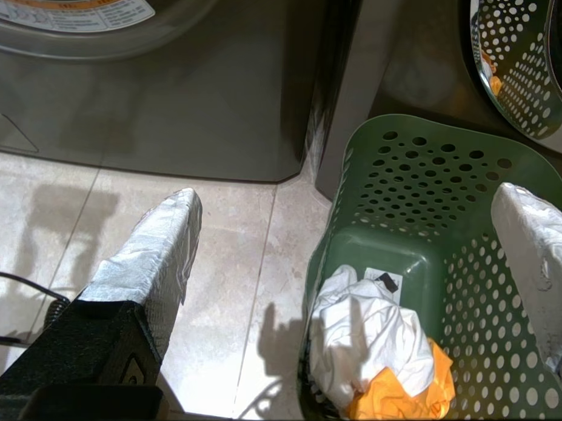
As the crow flies, pixel [88, 38] to the basket located at [411, 246] is 59.0 centimeters.
The depth at pixel [240, 394] is 61.5 centimeters.
Of the basket located at [411, 246] and pixel [493, 391], the camera is farther from the basket located at [411, 246].
The camera is separated from pixel [400, 33] by 37.9 centimeters.
